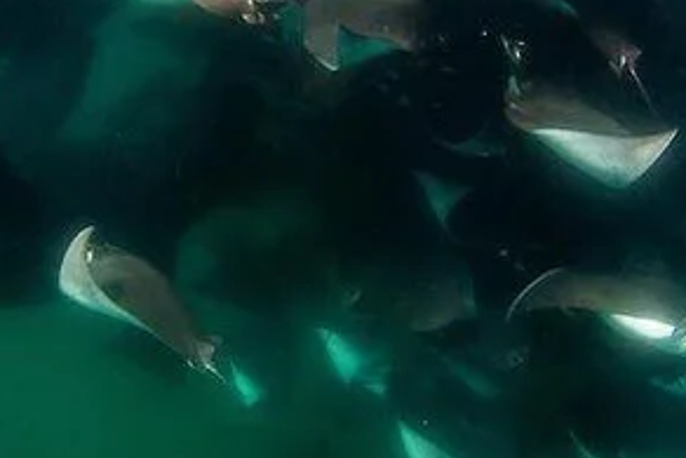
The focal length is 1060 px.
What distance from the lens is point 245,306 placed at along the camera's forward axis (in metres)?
6.23

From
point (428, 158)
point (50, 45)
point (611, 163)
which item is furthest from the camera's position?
point (50, 45)

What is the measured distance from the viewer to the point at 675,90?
6.13 meters

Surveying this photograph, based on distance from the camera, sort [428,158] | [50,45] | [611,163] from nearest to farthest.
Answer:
[611,163], [428,158], [50,45]

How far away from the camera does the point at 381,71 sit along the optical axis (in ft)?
18.3

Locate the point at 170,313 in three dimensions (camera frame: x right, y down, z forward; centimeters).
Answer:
(-80, 39, 489)

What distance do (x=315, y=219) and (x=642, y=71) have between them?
1.99 meters

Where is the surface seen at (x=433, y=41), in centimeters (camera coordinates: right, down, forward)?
(47, -98, 555)

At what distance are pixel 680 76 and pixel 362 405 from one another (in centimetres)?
265

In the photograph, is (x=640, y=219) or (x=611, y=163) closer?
(x=611, y=163)

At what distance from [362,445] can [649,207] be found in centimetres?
222

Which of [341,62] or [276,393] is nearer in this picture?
[341,62]

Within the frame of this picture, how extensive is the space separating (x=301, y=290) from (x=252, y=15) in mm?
1635

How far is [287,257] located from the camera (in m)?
6.15

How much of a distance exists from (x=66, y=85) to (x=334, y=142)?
258cm

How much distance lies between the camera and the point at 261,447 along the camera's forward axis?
6.87 meters

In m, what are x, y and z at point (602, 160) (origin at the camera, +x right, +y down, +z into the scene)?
(1.13, -0.31, 4.78)

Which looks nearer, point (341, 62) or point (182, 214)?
point (341, 62)

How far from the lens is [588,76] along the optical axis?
550 cm

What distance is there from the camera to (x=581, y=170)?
505cm

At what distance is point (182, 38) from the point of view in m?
6.24

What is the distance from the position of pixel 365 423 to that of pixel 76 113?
2.95 meters

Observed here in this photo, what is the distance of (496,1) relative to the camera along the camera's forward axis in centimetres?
550
